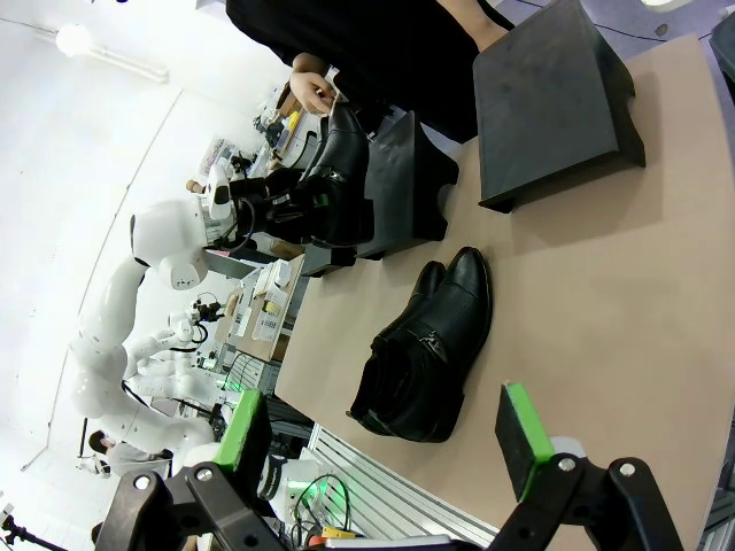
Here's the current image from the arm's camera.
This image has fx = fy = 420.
Question: Estimate depth: point (64, 229). Tell me briefly.
Answer: Roughly 3.85 metres.

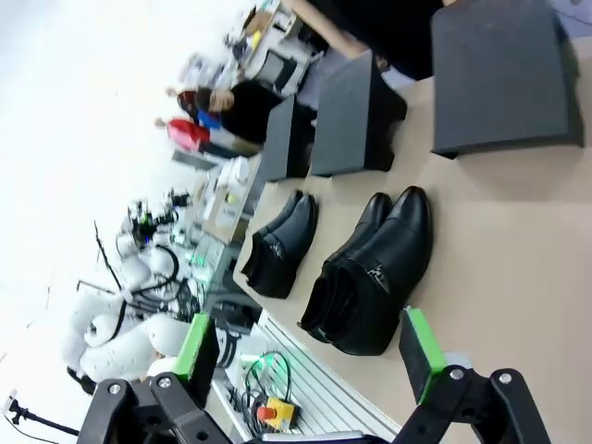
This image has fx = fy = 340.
Question: Estimate depth: point (63, 379). Tell me briefly.
Answer: Roughly 2.84 metres.

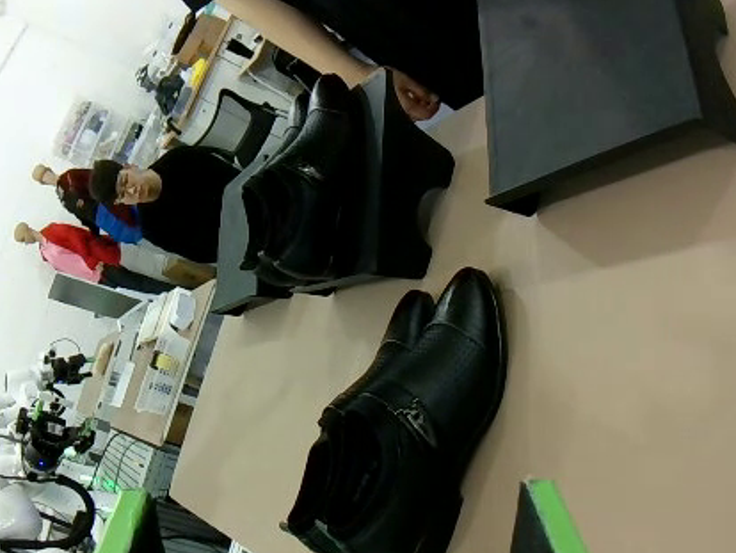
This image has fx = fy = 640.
Question: Estimate depth: point (224, 443). Tell me briefly.
Answer: Roughly 1.03 metres.

